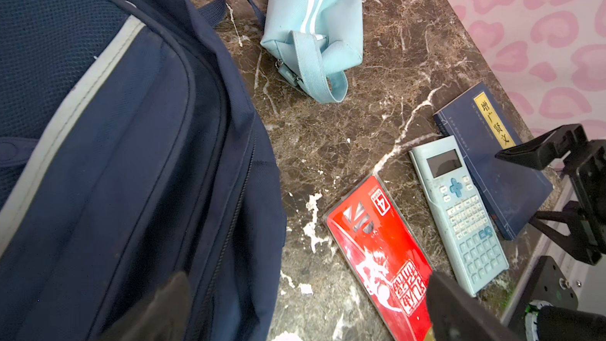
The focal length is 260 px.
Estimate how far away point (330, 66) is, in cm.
24.4
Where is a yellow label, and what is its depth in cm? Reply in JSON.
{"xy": [482, 102], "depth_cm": 39.9}
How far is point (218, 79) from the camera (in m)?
0.180
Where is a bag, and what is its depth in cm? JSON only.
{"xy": [313, 17], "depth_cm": 26.8}
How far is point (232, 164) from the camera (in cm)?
15.2
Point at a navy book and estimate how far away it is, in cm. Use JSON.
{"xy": [513, 187], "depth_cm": 37.1}
